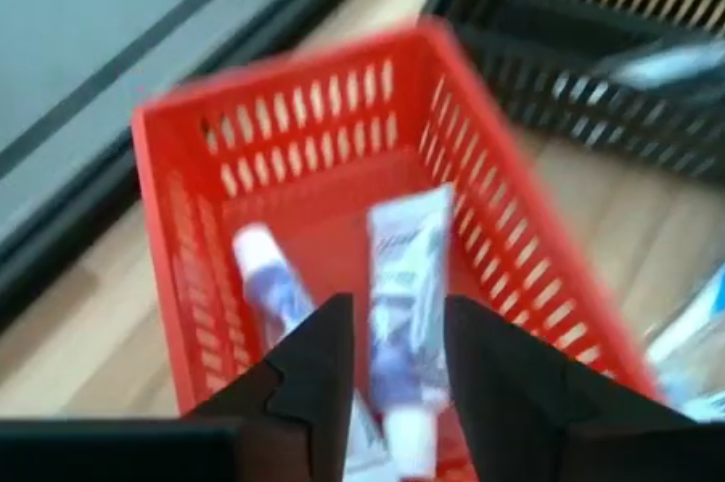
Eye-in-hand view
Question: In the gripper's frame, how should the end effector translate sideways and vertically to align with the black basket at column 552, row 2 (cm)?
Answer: 8.8 cm to the right / 7.5 cm up

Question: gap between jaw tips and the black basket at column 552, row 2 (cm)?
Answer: 22.0 cm

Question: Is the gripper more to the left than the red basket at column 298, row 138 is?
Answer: No

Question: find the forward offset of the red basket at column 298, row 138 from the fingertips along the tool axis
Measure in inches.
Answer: 4.2 in

